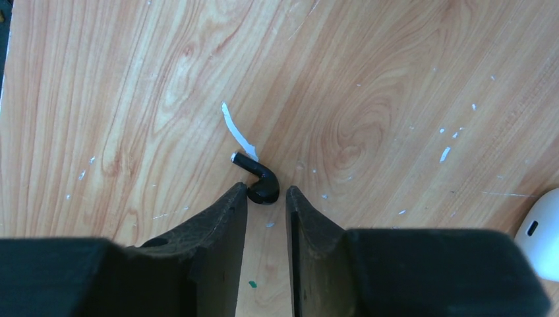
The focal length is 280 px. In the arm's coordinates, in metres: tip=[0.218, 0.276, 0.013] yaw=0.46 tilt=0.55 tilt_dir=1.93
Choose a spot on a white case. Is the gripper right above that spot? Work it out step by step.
White case: at (542, 241)
Where the gripper would land: (265, 191)
Offset right in the image: about 0.141 m
Offset up in the image: about -0.025 m
Image right, in the arm's axes = (cos(yaw), sin(yaw)) = (cos(0.46), sin(0.46)) = (0.896, 0.444)
Image up, in the arm's axes = (-sin(yaw), cos(yaw)) = (-0.444, 0.896)
Move = offset right * image right + offset up * image up = 0.141 * (0.896, 0.444) + (-0.025) * (-0.444, 0.896) = (0.137, 0.040) m
Target = tip + move = (0.218, 0.276) + (0.137, 0.040) = (0.355, 0.316) m
Length of the move = sqrt(0.137^2 + 0.040^2) = 0.143 m
Lined up (within 0.02 m)? 0.143 >= 0.02, so no
